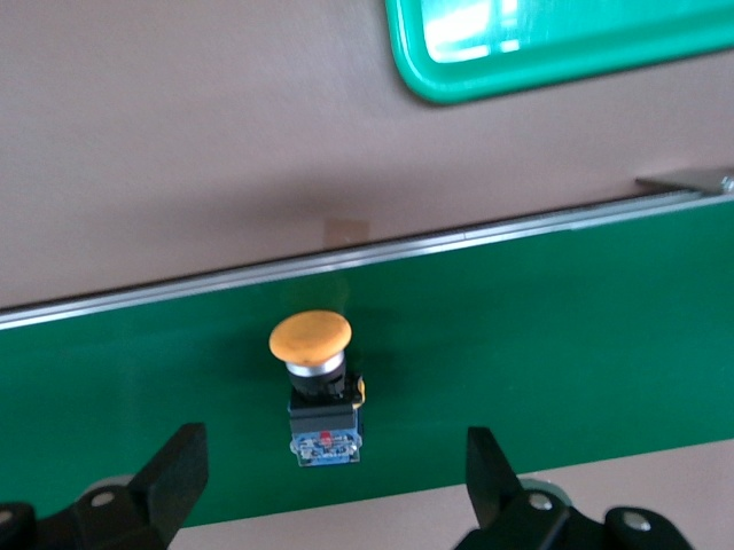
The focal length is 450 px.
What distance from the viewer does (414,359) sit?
0.777 feet

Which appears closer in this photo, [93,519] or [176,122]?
[93,519]

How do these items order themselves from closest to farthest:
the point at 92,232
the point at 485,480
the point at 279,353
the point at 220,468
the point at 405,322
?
the point at 485,480 < the point at 279,353 < the point at 405,322 < the point at 220,468 < the point at 92,232

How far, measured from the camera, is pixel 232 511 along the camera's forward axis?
26.5cm

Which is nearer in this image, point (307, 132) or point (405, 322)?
point (405, 322)

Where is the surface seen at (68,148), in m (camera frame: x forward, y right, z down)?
(0.264, -0.181, -0.077)

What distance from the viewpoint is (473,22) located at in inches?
9.75

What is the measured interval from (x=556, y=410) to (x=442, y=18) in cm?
23.0

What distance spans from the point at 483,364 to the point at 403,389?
4.5 centimetres

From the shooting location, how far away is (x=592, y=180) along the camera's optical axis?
0.279 meters

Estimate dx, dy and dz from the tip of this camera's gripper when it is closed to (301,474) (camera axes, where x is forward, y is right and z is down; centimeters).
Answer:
(9.4, -2.9, 5.6)

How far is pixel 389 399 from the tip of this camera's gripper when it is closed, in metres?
0.083

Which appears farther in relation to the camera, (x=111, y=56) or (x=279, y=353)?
(x=111, y=56)

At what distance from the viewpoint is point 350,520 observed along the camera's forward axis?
36.3cm

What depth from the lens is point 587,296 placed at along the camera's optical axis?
22.9cm

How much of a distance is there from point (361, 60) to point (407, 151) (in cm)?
5.8

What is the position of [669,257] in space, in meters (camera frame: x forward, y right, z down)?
(0.224, 0.153, -0.010)

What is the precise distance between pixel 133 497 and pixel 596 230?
0.217 m

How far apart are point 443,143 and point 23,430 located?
0.288 metres

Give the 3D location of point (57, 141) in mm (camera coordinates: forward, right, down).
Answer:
(262, -186, -81)

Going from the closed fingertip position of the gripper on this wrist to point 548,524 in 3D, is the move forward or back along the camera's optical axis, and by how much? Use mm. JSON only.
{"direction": "back", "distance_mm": 67}

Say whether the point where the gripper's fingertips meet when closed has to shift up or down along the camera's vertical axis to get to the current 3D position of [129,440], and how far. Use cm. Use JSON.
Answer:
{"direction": "down", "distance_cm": 3.2}

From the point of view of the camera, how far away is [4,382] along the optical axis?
0.232 meters

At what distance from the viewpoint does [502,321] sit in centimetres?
23.2

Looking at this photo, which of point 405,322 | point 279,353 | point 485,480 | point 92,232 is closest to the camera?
point 485,480

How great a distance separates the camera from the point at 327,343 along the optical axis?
206mm

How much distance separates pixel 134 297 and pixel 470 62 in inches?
8.80
